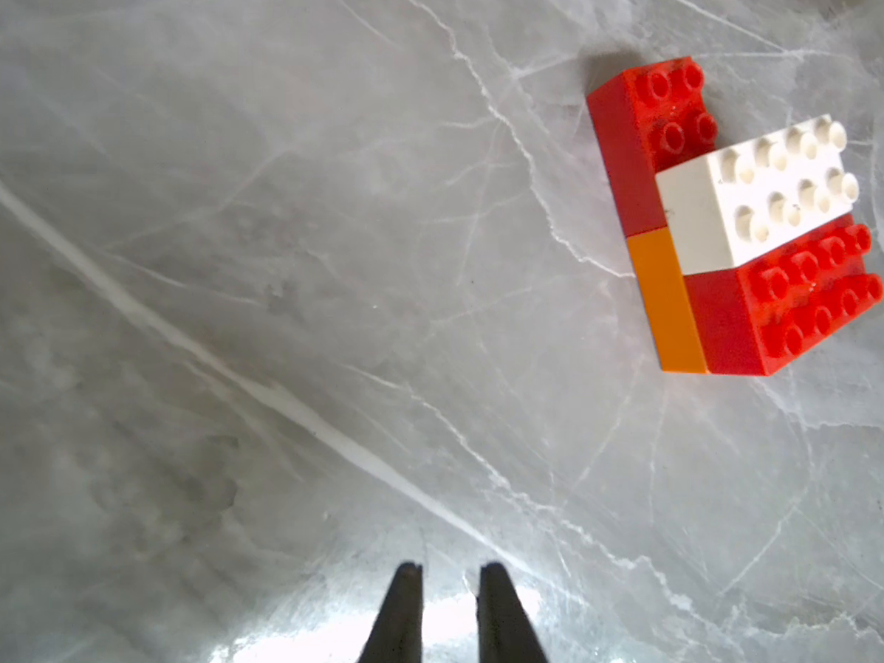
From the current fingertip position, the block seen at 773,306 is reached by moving 98 millimeters to the right, 22 millimeters up and 73 millimeters forward.
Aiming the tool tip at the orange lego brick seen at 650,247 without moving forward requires 69 millimeters to the right and 31 millimeters up.
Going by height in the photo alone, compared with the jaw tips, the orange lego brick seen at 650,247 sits higher.
